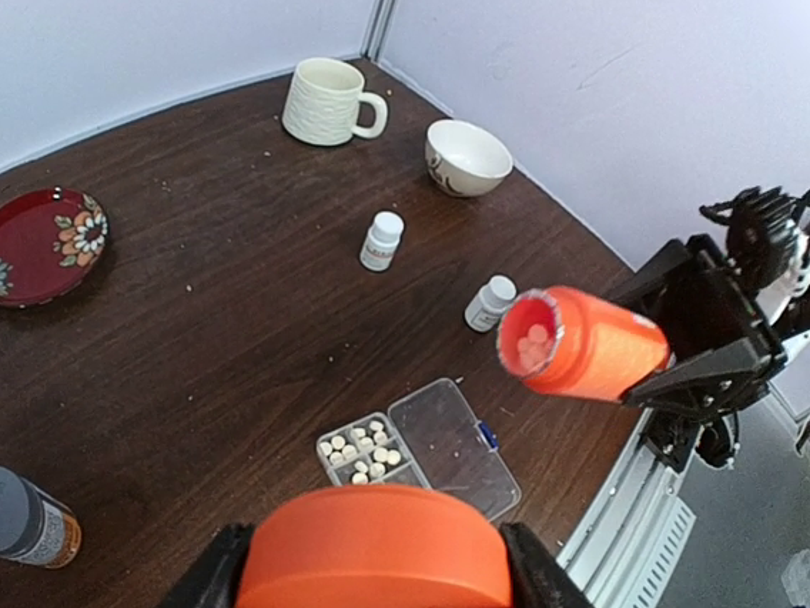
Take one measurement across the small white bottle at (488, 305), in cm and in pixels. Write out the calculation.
Real span ≈ 6.5 cm
Endpoints: (471, 328), (509, 279)
Apparent span = sqrt((509 - 471)^2 + (328 - 279)^2) = 62 px
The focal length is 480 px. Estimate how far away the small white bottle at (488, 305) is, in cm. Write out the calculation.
Distance from the camera = focal length * real span / apparent span = 480 * 6.5 / 62 = 50.3 cm
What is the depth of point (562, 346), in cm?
20.2
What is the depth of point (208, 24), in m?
0.566
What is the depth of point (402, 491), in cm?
7.5
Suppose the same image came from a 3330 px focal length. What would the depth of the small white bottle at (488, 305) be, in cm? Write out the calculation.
Distance from the camera = focal length * real span / apparent span = 3330 * 6.5 / 62 = 349.1 cm
